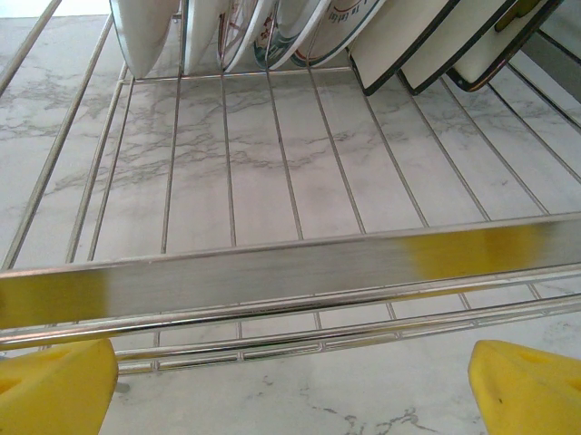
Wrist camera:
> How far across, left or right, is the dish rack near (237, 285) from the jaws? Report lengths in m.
left 0.014 m
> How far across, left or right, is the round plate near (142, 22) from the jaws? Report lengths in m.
left 0.092 m
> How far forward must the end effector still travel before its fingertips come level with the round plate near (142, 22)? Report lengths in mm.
approx. 172 mm
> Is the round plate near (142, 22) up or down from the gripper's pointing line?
up
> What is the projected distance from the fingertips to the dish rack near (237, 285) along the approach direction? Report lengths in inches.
approx. 0.3 in
